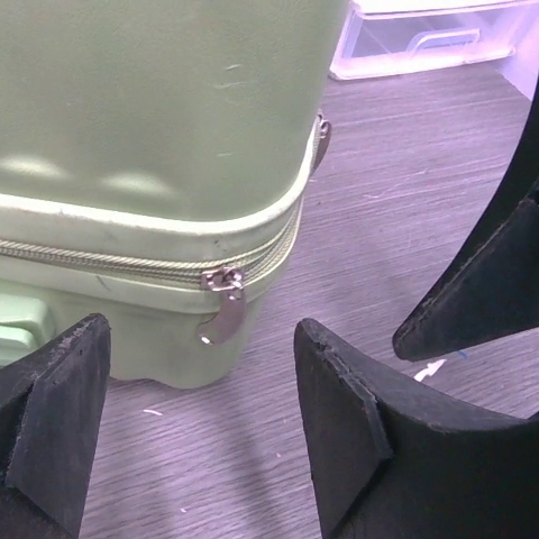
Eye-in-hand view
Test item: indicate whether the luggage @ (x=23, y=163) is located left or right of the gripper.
left
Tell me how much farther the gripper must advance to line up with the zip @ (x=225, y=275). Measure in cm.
1.8 cm
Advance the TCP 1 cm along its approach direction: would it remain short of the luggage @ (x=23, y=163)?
yes
